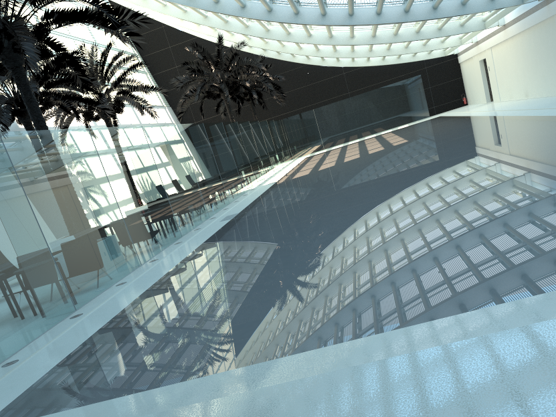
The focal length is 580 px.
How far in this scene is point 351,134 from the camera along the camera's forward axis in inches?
1567

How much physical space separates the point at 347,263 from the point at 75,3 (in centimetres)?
3343

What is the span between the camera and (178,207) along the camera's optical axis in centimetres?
1466

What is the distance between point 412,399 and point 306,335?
5.72 ft

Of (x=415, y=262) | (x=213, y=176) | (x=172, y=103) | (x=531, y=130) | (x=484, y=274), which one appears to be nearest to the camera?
(x=484, y=274)

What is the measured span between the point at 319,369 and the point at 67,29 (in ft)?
105

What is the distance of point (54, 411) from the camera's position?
460 cm

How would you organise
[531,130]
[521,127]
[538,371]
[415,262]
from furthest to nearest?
1. [521,127]
2. [531,130]
3. [415,262]
4. [538,371]

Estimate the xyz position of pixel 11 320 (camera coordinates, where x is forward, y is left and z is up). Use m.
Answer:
(7.22, 3.30, -1.38)

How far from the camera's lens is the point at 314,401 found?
3.25 m

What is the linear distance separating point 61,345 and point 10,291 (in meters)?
1.10

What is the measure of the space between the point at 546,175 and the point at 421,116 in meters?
31.9

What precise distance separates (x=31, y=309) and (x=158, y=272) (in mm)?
2733

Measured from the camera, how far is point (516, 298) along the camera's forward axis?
13.1 feet

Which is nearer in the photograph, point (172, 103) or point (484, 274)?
point (484, 274)

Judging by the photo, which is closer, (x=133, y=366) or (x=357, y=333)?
(x=357, y=333)

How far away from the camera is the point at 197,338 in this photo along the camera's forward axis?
5.45 metres

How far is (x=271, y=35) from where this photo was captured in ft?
93.3

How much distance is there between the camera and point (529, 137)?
12.9m

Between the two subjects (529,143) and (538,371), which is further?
(529,143)

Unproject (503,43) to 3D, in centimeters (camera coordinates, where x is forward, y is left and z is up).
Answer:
(2826, -1029, 734)

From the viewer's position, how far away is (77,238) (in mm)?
9470

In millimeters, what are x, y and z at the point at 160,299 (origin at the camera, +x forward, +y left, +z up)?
(7836, 1580, -1217)
